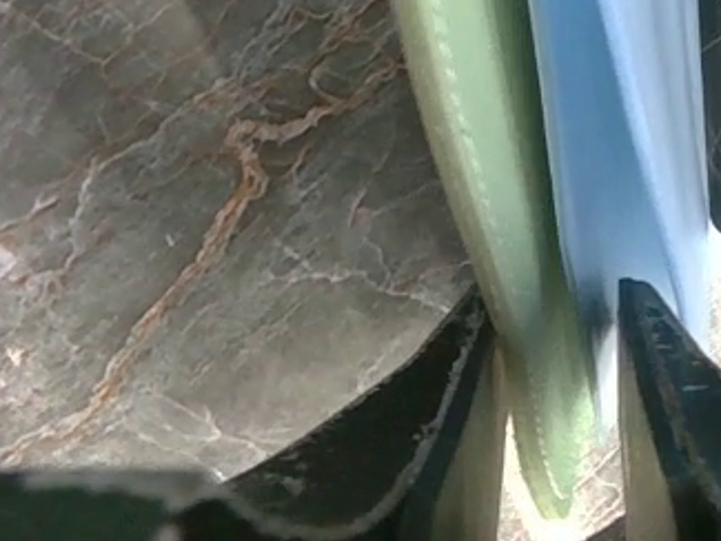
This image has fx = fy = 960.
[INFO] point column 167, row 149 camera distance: 138 mm
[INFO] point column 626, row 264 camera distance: 132 mm
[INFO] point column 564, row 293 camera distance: 126 mm
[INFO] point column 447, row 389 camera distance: 102 mm
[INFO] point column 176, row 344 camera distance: 150 mm
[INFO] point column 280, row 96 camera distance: 140 mm
